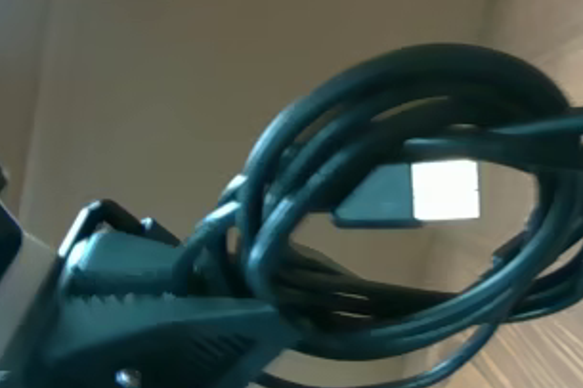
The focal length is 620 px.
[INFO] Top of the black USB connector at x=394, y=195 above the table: 21.8cm
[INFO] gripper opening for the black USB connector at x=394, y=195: 1.2cm
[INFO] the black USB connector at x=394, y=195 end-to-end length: 2.7cm
